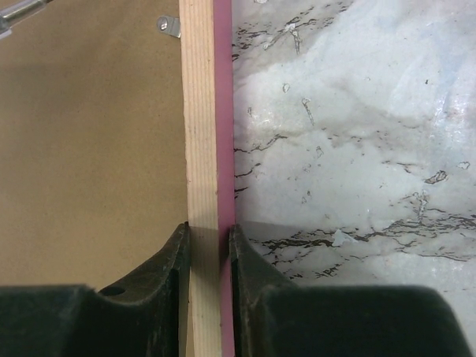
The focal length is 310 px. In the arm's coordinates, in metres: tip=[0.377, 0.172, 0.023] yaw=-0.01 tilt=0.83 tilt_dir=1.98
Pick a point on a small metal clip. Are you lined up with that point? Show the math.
Small metal clip: pixel (169, 25)
Spot straight below the gripper: (218, 229)
Error right in the image ≈ -0.018 m
Error up in the image ≈ 0.096 m
Image right, in the arm's axes = (cos(yaw), sin(yaw)) = (cos(-0.01), sin(-0.01)) = (1.000, -0.010)
Image up, in the arm's axes = (-sin(yaw), cos(yaw)) = (0.010, 1.000)
Move = error right × image right + error up × image up = -0.018 × (1.000, -0.010) + 0.096 × (0.010, 1.000) = (-0.017, 0.096) m
Target = tip + move = (0.377, 0.172) + (-0.017, 0.096) = (0.360, 0.268) m
Distance to move = √((-0.017)² + 0.096²) = 0.097 m
Lined up (within 0.02 m)? 0.097 ≥ 0.02, so no
